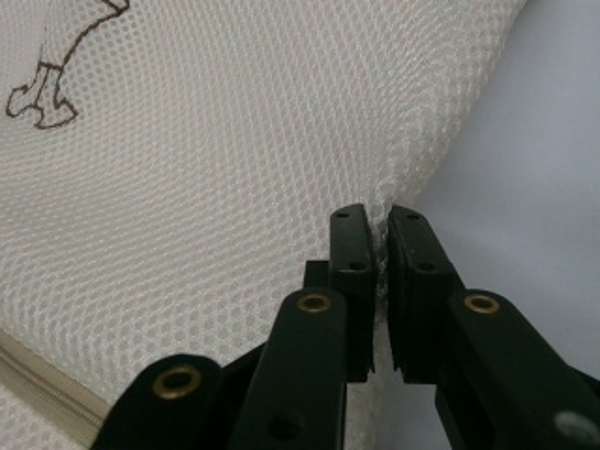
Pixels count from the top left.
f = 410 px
camera-to-surface at (x=353, y=188) distance ... 124 mm
the surface at (x=171, y=55) depth value ... 176 mm
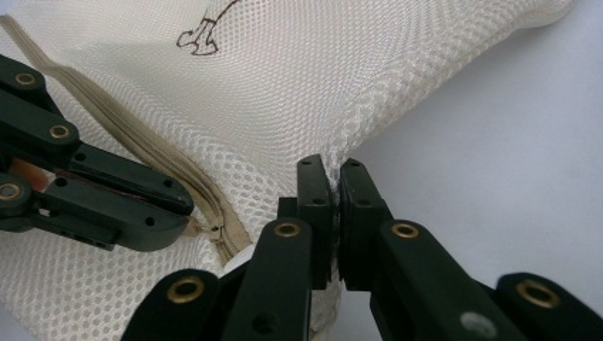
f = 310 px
camera-to-surface at (x=448, y=280) distance ... 54 mm
the surface at (x=346, y=23) depth value ... 182 mm
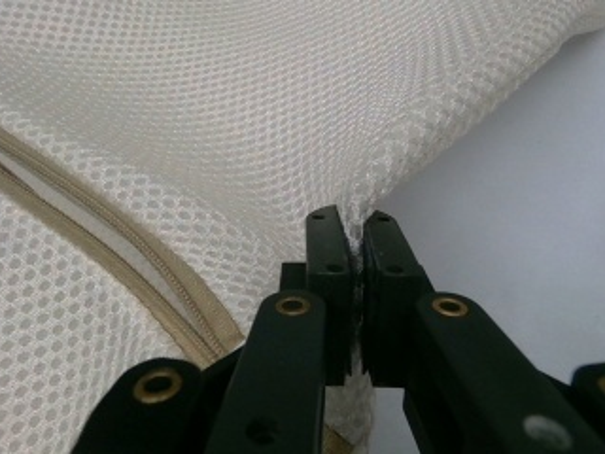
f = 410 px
camera-to-surface at (x=454, y=182) distance ... 160 mm
the surface at (x=507, y=229) depth value ... 148 mm
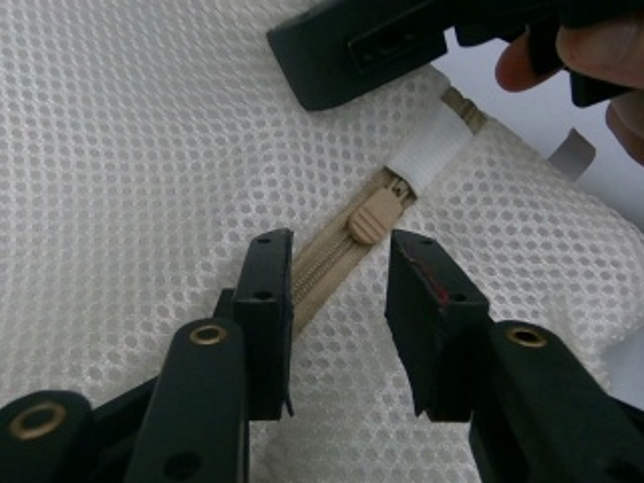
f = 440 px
camera-to-surface at (x=71, y=318) distance ... 120 mm
the surface at (x=383, y=320) depth value ... 116 mm
